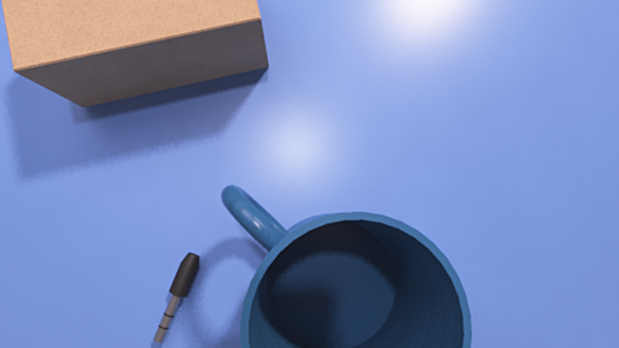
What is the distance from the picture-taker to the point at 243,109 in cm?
25.7

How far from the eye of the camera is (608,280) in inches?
10.00

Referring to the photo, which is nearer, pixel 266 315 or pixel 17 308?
pixel 266 315

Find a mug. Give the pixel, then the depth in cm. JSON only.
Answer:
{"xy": [347, 283], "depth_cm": 24.3}

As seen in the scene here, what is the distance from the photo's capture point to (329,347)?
239 mm

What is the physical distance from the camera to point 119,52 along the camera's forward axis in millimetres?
196

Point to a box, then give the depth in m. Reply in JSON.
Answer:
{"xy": [131, 44], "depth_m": 0.193}

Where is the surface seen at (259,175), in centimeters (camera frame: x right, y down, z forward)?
(-3.2, 0.1, 25.3)

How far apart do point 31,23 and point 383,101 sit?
0.199m

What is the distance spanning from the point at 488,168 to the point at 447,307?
129 millimetres

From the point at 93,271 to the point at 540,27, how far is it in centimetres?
33.6

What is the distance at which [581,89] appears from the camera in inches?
10.54

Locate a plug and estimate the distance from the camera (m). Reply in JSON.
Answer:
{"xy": [178, 293], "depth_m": 0.232}

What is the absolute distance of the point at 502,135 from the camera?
0.859 feet

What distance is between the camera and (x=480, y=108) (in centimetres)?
26.3

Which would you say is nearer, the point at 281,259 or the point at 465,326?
the point at 465,326

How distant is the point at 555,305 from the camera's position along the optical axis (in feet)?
0.823

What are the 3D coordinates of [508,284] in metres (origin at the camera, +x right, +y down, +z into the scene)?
(0.127, 0.071, 0.251)

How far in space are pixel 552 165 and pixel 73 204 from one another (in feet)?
1.020

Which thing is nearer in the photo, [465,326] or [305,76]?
[465,326]
